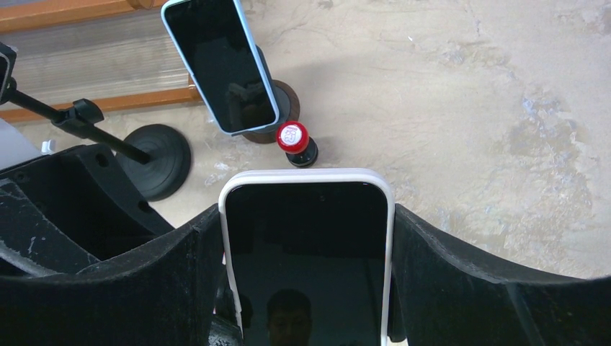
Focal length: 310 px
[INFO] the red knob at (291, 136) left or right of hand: left
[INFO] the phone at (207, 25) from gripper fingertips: 241 mm
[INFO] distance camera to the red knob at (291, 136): 342 mm
